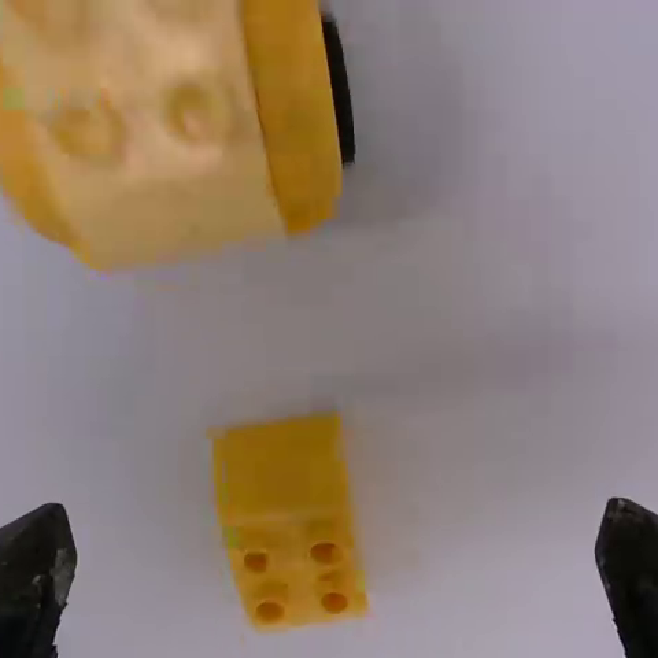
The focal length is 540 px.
**Question:** Judging by the image, how wide do you think the yellow block is? Roughly is fine.
**Answer:** 3cm

**Question:** Sanity check: how long is the yellow block really? Roughly is fine.
**Answer:** 5cm

**Question:** How far into the scene is the yellow block, counting from the camera? Roughly is fine.
**Answer:** 12cm

